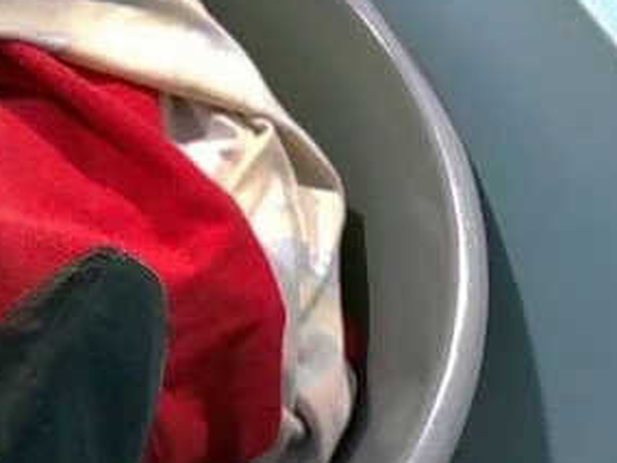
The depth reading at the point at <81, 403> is 0.080 metres.
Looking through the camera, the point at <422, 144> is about 0.339 metres away.
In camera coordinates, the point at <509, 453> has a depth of 0.394 metres.
